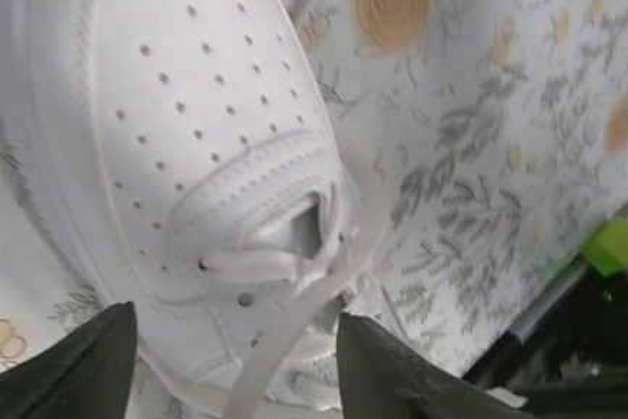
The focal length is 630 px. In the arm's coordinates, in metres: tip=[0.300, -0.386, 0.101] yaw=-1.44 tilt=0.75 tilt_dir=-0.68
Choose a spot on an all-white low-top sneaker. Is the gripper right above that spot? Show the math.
All-white low-top sneaker: pixel (211, 208)
Spot straight below the gripper: (183, 287)
Offset right in the image ≈ 0.008 m
Offset up in the image ≈ 0.022 m
Image right, in the arm's axes = (cos(yaw), sin(yaw)) = (cos(-1.44), sin(-1.44)) = (0.130, -0.991)
Image up, in the arm's axes = (-sin(yaw), cos(yaw)) = (0.991, 0.130)
Move = offset right · image right + offset up · image up = 0.008 · (0.130, -0.991) + 0.022 · (0.991, 0.130) = (0.023, -0.005) m
Target = tip + move = (0.300, -0.386) + (0.023, -0.005) = (0.323, -0.391) m
Length of the move = √(0.023² + (-0.005)²) = 0.024 m
Lined up (within 0.02 m)? 0.024 ≥ 0.02, so no
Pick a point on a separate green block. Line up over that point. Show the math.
Separate green block: pixel (617, 244)
Spot straight below the gripper: (183, 287)
Offset right in the image ≈ 0.334 m
Offset up in the image ≈ -0.073 m, ignoring height (the point only appears above the landing spot because of the viewpoint)
Image right, in the arm's axes = (cos(yaw), sin(yaw)) = (cos(-1.44), sin(-1.44)) = (0.130, -0.991)
Image up, in the arm's axes = (-sin(yaw), cos(yaw)) = (0.991, 0.130)
Move = offset right · image right + offset up · image up = 0.334 · (0.130, -0.991) + (-0.073) · (0.991, 0.130) = (-0.029, -0.340) m
Target = tip + move = (0.300, -0.386) + (-0.029, -0.340) = (0.271, -0.726) m
Length of the move = √((-0.029)² + (-0.340)²) = 0.341 m
Lined up already (within 0.02 m)? 0.341 ≥ 0.02, so no
